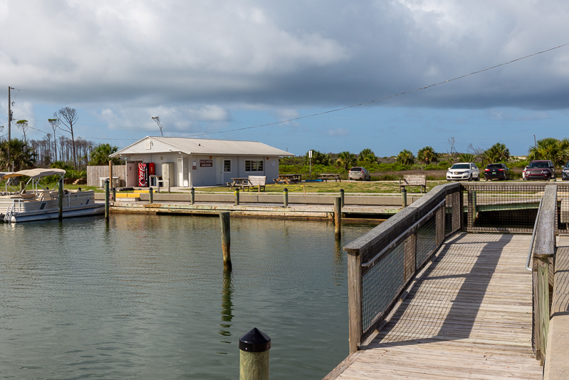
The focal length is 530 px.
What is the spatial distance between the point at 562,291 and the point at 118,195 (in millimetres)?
33904

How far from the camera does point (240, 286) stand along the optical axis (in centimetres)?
1433

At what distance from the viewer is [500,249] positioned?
1087cm

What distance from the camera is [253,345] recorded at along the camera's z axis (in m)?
4.28

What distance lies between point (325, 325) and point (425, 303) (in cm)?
350

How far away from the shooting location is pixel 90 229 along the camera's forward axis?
2768cm

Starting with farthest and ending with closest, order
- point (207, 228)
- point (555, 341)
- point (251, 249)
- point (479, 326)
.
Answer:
1. point (207, 228)
2. point (251, 249)
3. point (479, 326)
4. point (555, 341)

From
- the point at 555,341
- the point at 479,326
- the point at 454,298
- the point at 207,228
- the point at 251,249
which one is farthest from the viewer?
the point at 207,228

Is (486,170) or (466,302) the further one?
(486,170)

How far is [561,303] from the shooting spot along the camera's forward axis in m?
6.68

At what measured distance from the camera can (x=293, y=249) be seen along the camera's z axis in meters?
19.9

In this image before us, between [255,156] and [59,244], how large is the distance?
27.0 meters

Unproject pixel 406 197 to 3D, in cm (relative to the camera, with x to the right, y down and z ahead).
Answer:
(594, 33, 2628)

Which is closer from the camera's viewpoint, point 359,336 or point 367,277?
point 359,336

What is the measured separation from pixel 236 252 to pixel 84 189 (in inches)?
1166

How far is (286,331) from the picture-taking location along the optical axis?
10.2 m

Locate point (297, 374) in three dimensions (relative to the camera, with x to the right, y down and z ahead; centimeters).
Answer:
(19, 281, 822)

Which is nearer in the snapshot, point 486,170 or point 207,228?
point 207,228

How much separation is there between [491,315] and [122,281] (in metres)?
10.8

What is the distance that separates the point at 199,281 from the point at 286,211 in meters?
13.0

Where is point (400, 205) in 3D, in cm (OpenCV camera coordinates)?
(588, 78, 2729)

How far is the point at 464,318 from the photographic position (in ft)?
22.5

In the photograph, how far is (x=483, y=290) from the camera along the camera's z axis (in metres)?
8.02
